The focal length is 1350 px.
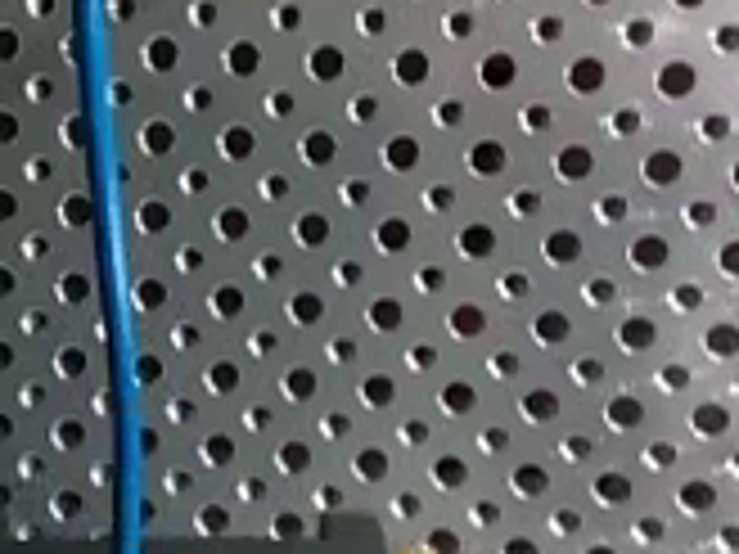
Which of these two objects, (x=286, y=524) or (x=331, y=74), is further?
(x=286, y=524)

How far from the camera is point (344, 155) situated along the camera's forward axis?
1.112ft

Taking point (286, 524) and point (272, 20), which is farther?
point (286, 524)

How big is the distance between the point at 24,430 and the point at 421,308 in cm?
10.9

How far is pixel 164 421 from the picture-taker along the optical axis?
352mm

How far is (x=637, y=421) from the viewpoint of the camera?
354 millimetres

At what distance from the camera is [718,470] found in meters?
0.35

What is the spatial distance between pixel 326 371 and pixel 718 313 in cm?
9.5

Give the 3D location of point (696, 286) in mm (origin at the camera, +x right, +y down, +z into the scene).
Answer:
(77, 3, 346)

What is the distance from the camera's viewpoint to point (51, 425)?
0.35 meters

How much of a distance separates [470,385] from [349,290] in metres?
0.04

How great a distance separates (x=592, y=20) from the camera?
0.33 metres

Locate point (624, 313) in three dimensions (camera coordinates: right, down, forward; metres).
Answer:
(0.061, 0.009, 0.346)

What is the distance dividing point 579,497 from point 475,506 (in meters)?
0.03

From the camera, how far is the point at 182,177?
0.34 m

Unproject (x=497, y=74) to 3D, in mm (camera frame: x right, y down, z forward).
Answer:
(30, -48, 340)

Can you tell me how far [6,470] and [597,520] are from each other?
0.509 feet

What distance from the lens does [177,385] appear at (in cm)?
35.0

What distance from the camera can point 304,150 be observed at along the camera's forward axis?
0.34 m

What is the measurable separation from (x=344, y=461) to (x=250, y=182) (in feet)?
0.25
